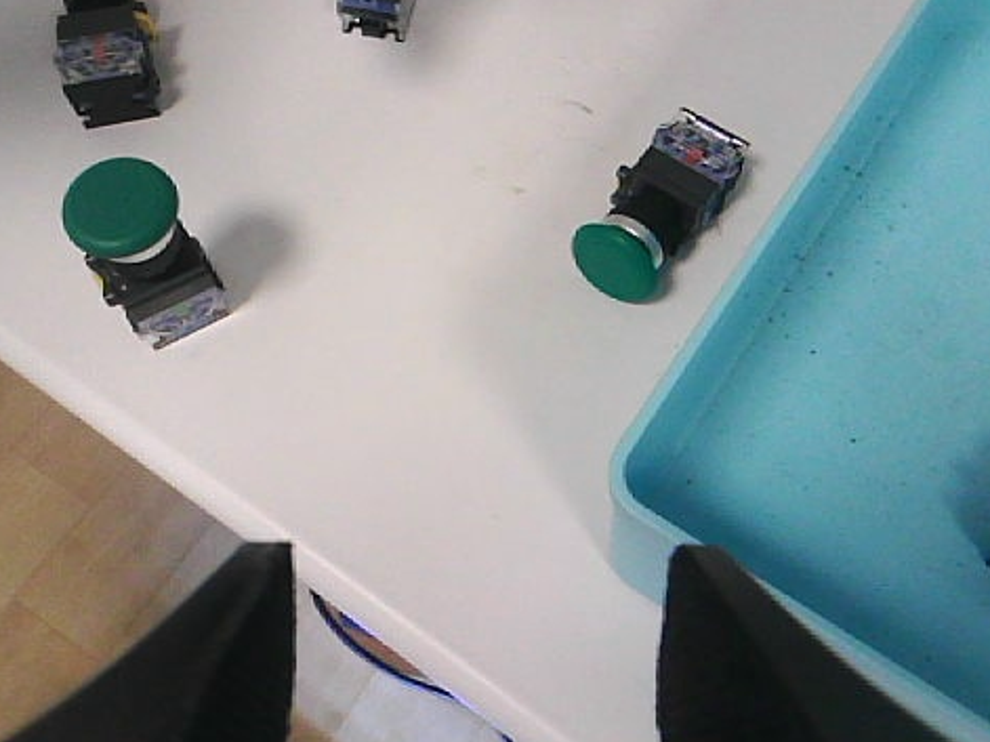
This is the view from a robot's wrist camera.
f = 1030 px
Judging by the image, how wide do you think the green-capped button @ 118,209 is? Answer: Approx. 3.7 cm.
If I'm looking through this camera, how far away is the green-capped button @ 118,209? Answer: Approx. 34.1 cm.
